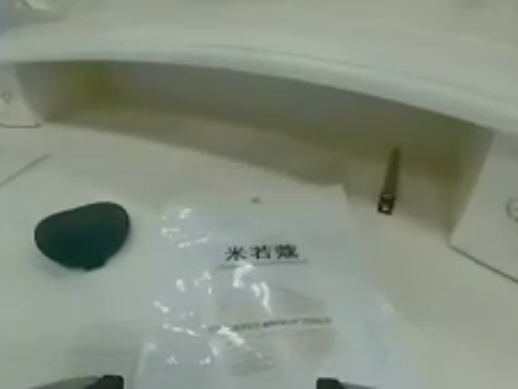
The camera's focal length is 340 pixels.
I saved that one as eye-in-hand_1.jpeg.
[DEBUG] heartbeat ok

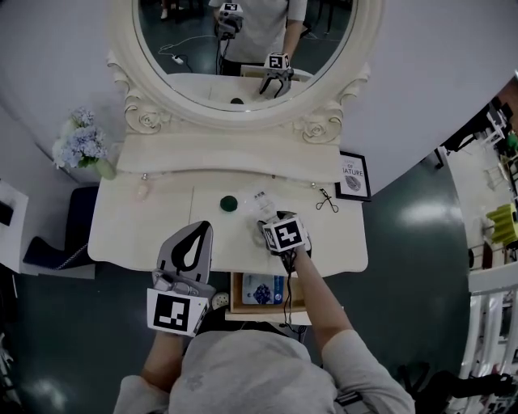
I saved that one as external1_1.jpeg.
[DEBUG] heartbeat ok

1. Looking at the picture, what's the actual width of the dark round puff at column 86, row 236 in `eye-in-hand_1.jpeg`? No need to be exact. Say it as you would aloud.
five centimetres
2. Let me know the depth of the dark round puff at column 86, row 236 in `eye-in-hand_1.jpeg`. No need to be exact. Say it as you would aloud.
nineteen centimetres
